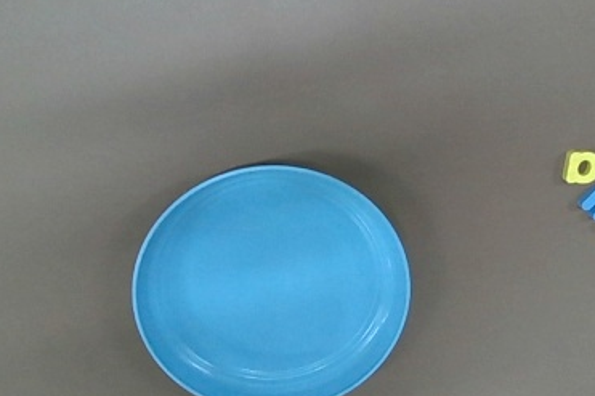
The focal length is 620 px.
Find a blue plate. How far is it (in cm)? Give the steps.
Position in the image: (271, 274)
Edge pixels: (133, 289), (409, 289)
Size in pixels = 409 - 133 = 276 px
True size ~ 19.7 cm
Depth = focal length * true size / size in pixels = 620 * 19.7 / 276 = 44.3 cm
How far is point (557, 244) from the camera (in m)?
0.474
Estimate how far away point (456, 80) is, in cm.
43.1
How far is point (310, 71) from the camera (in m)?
0.422
